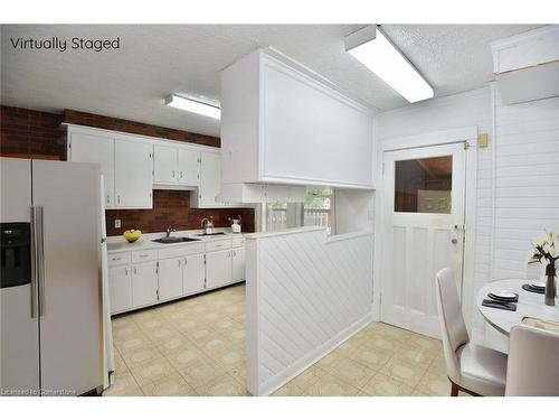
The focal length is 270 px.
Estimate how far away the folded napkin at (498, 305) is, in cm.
163.7
